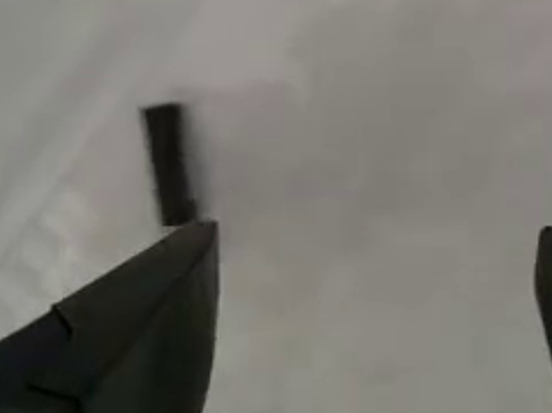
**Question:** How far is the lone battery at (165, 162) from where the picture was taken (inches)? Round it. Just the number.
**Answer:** 8

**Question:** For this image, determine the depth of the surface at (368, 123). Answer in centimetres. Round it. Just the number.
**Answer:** 19

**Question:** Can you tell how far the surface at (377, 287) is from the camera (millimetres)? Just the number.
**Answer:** 197

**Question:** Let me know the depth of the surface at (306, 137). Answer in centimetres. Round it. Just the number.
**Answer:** 19

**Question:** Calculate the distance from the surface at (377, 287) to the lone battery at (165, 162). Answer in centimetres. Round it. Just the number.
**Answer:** 6

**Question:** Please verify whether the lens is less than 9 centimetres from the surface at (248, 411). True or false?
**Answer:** False.

